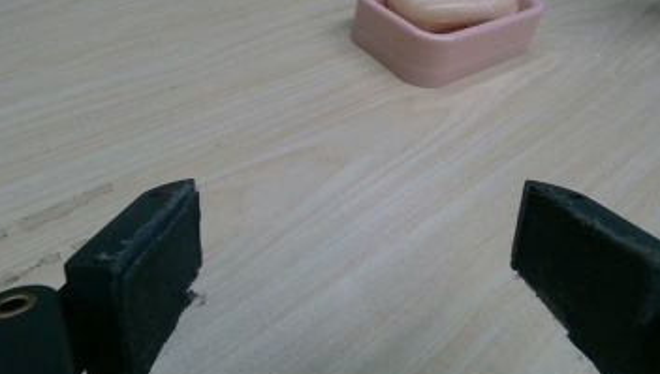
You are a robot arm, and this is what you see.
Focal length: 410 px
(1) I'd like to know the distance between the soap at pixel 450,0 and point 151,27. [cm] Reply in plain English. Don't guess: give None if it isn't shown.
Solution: They're about 20.8 centimetres apart.
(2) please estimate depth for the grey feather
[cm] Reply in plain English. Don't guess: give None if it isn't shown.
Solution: None
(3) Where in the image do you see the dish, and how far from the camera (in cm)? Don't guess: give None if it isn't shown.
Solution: 450,40, 25.0 centimetres
